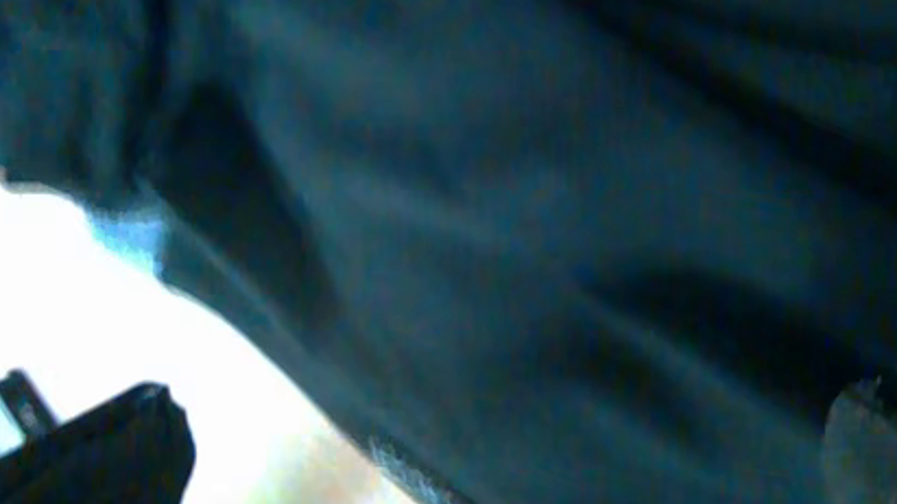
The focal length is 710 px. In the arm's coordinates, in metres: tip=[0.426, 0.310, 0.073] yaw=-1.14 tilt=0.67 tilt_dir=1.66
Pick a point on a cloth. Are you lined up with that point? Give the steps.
Cloth: at (625, 156)
Where the gripper would land if it went straight down: (689, 281)
Gap right in the image ≈ -0.015 m
Gap up in the image ≈ 0.025 m
Image right, in the arm's axes = (cos(yaw), sin(yaw)) = (cos(-1.14), sin(-1.14)) = (0.418, -0.909)
Image up, in the arm's axes = (-sin(yaw), cos(yaw)) = (0.909, 0.418)
Move = gap right × image right + gap up × image up = -0.015 × (0.418, -0.909) + 0.025 × (0.909, 0.418) = (0.016, 0.024) m
Goal = tip + move = (0.426, 0.310) + (0.016, 0.024) = (0.442, 0.334) m
Distance to move = √(0.016² + 0.024²) = 0.029 m
Lined up (within 0.02 m)? 0.029 ≥ 0.02, so no
